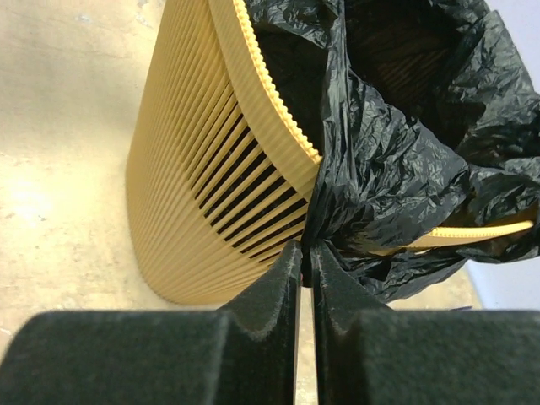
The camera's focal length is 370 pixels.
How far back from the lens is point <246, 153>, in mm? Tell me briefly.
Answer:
169 mm, roughly.
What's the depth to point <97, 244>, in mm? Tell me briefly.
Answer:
About 364 mm.
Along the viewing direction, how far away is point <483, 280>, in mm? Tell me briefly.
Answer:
Its depth is about 649 mm.
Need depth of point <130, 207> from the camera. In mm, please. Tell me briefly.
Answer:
I'd estimate 366 mm.
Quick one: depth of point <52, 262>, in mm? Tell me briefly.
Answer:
The camera is 342 mm from point <52, 262>.
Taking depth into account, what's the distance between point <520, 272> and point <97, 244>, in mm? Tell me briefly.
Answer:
I'd say 650 mm.
